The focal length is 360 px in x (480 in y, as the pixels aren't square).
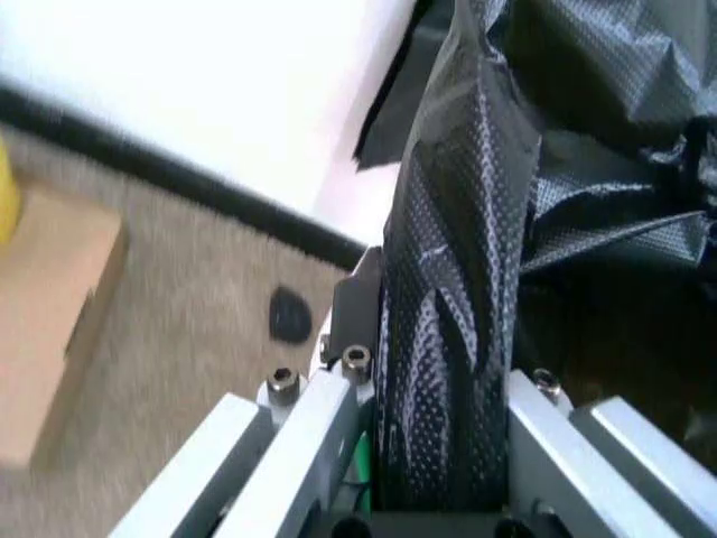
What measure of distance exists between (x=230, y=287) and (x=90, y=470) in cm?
20.0

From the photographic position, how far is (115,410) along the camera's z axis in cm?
35.9

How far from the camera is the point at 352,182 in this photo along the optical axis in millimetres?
447

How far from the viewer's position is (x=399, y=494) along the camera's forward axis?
8.3 centimetres

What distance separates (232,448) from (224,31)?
0.327 meters

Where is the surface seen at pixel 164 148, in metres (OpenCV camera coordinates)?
(-0.223, -0.106, 0.420)

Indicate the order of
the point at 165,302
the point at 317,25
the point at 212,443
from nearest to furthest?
the point at 212,443 < the point at 317,25 < the point at 165,302

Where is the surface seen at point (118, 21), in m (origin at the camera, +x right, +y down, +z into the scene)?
(-0.215, -0.168, 0.325)

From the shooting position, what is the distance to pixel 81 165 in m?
0.429

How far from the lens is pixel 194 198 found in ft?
1.545

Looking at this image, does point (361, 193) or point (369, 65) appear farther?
point (361, 193)

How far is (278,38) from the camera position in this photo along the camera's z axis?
0.326 meters

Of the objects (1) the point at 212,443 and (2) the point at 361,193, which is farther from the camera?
(2) the point at 361,193

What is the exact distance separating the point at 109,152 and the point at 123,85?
0.305 ft

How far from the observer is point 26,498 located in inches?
11.99

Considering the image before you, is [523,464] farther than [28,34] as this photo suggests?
No

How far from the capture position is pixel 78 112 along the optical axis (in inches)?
15.36

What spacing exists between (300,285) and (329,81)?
9.07 inches

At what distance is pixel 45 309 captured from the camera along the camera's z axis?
12.39 inches

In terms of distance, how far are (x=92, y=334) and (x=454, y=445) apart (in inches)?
15.65

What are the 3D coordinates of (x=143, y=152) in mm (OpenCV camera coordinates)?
(-250, -103, 425)

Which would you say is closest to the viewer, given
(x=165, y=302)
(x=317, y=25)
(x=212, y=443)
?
(x=212, y=443)
